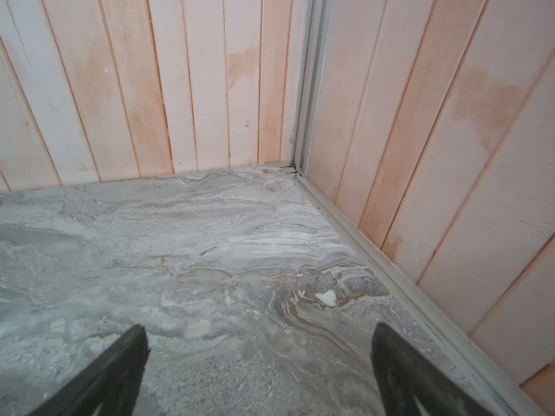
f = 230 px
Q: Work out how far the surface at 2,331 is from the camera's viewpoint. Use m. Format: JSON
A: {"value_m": 0.191}
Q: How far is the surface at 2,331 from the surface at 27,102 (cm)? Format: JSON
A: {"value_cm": 33.0}
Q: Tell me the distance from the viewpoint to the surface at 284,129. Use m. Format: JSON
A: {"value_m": 0.511}
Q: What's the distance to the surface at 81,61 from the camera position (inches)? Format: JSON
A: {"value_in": 13.4}
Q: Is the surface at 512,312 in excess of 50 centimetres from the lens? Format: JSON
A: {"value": false}
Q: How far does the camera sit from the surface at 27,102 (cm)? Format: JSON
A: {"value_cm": 33.4}
